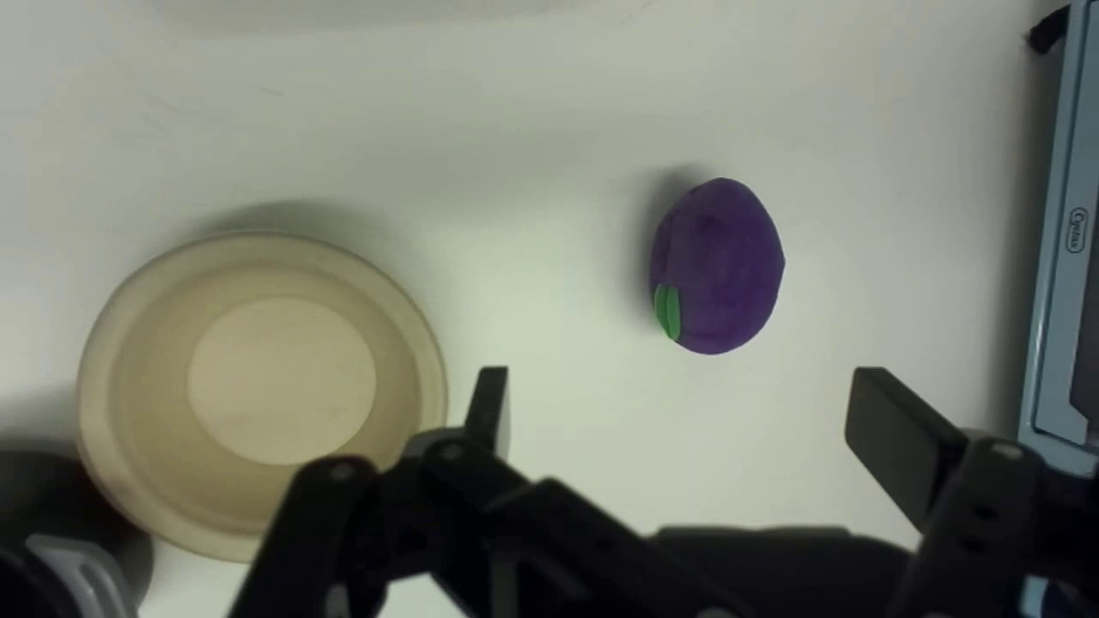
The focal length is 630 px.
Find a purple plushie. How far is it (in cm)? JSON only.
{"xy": [719, 263], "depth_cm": 30.9}
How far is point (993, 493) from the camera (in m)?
0.10
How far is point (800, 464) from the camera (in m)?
0.40
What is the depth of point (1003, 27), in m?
0.37
